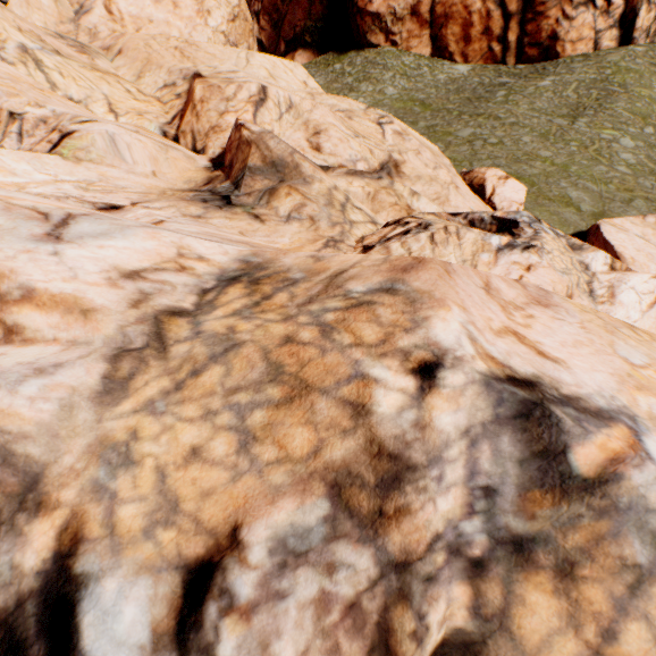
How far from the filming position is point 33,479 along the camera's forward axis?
2593 mm

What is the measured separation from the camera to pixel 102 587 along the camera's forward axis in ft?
6.80

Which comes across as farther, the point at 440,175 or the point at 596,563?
the point at 440,175

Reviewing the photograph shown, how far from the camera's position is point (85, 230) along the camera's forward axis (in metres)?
3.95

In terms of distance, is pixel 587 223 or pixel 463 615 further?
pixel 587 223

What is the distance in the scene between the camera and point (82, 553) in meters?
2.21

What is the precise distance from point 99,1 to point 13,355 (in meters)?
33.4

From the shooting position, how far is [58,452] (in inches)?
107

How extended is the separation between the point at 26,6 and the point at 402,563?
35.8m

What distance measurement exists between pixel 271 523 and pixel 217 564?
36 cm

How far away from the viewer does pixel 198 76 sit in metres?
16.5

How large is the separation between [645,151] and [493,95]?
450 inches

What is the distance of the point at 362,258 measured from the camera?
3.93 metres

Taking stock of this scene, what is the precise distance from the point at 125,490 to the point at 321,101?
20.5 m

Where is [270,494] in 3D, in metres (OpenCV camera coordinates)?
(-0.36, 1.04, 2.26)

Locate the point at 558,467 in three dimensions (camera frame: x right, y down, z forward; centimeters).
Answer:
(160, 96, 248)

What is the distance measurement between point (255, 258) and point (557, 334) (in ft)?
11.2

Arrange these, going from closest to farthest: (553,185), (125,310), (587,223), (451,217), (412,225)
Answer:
(125,310)
(412,225)
(451,217)
(587,223)
(553,185)

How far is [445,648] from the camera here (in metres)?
2.56

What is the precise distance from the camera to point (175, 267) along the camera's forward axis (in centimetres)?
406

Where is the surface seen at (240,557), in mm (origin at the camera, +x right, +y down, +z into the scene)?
(-506, 1325, 2071)

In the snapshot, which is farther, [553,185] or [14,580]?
[553,185]

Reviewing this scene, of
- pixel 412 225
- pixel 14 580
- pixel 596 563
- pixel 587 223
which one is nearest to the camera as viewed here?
pixel 14 580
